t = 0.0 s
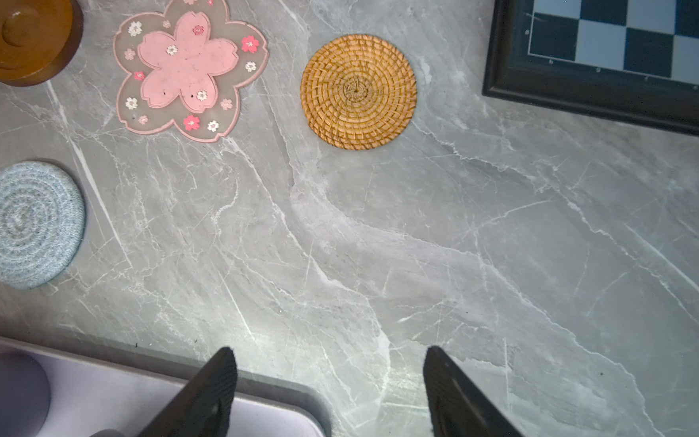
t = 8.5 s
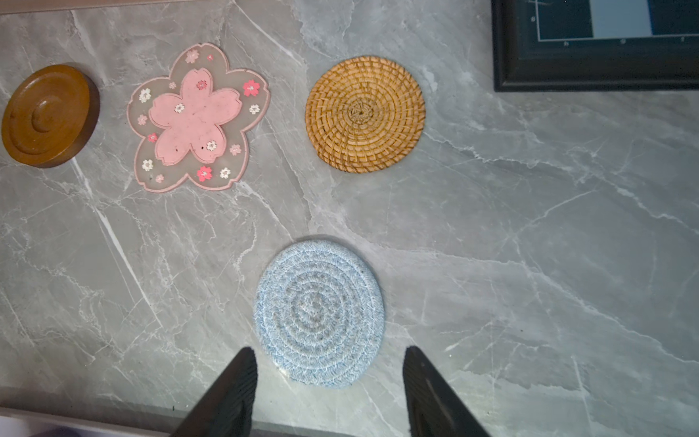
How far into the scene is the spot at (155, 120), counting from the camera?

257 millimetres.

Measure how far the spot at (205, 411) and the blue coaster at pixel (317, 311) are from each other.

153 millimetres.

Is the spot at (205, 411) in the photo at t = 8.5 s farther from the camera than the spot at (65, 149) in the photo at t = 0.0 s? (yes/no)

No.

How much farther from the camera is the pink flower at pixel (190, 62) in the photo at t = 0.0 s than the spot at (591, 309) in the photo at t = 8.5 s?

33 millimetres.

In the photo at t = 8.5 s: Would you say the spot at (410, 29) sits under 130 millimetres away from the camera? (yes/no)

No.

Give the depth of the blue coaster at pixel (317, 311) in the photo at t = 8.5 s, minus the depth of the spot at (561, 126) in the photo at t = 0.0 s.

-38 millimetres.

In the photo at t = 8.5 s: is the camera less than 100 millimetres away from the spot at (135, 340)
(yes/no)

No.

